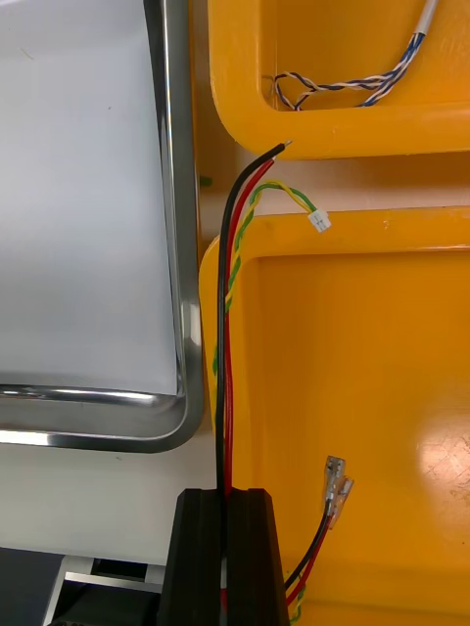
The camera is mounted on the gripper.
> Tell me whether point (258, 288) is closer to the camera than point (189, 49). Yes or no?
No.
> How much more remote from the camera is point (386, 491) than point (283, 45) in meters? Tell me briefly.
Around 0.070 metres, I think.
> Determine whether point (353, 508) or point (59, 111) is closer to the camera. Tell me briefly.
Looks like point (59, 111).
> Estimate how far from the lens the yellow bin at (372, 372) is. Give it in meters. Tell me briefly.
Depth: 0.222 metres.
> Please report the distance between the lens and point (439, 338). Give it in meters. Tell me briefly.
0.211 metres from the camera.
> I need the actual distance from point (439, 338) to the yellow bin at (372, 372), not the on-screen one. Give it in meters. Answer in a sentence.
It comes to 0.040 metres.
